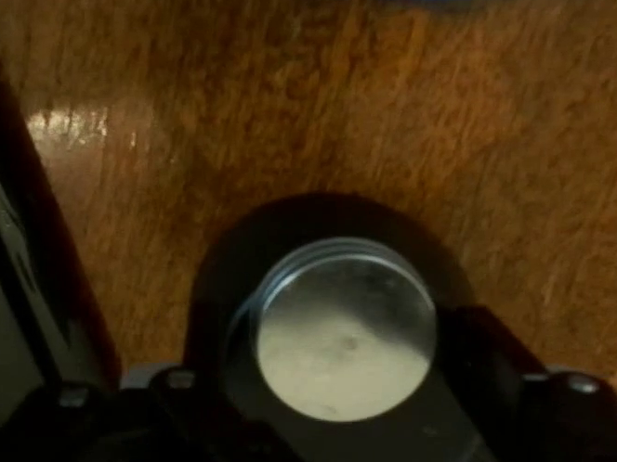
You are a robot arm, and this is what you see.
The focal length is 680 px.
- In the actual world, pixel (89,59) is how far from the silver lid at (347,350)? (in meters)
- 0.104 m
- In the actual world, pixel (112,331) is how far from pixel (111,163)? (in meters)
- 0.053 m
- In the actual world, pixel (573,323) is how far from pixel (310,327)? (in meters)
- 0.102 m
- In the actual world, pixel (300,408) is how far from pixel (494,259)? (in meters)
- 0.083 m
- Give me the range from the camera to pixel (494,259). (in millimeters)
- 213 mm
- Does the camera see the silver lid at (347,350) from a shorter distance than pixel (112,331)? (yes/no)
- yes
